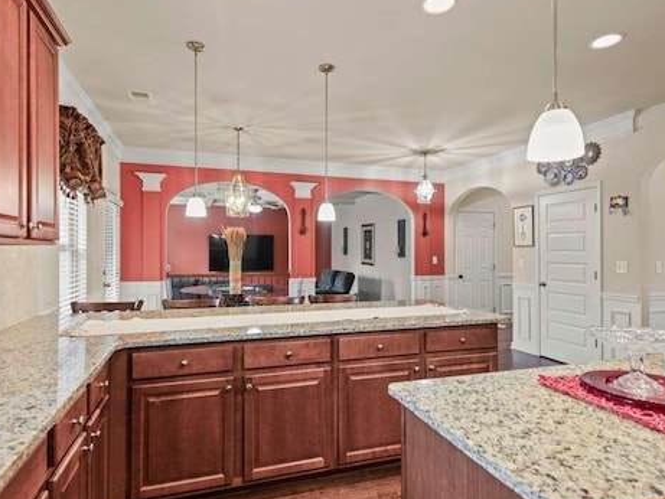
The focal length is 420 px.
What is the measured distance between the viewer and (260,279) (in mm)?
10105

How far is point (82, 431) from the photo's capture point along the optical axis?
1.56m

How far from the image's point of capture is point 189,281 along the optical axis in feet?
31.0

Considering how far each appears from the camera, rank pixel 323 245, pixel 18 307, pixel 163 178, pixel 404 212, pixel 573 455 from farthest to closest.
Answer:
pixel 323 245 > pixel 404 212 > pixel 163 178 > pixel 18 307 > pixel 573 455

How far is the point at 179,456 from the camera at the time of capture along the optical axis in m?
2.14

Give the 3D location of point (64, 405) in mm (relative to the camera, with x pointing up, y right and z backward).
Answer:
(-464, -796, -1260)

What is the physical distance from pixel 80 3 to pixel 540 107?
12.1 feet

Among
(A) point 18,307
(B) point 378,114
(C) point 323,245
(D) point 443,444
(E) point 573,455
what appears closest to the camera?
(E) point 573,455

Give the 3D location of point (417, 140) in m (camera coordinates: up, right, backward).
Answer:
(1.31, 1.02, -5.10)

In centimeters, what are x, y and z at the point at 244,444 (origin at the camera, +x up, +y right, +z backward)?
(-103, -46, -224)

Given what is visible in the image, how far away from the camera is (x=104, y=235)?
4.50 metres

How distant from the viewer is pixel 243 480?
2.24 metres

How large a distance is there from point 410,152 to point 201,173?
2.84m

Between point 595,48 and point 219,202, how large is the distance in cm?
820

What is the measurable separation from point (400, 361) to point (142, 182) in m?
4.43

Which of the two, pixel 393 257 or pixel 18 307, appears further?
pixel 393 257

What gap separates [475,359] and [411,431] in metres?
1.49

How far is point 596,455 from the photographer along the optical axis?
967 millimetres

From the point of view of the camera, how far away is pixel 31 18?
1686 mm

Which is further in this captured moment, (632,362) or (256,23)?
(256,23)

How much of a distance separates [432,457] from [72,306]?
2.98 metres

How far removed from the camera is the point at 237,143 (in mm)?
5213

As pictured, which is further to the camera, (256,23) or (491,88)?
(491,88)
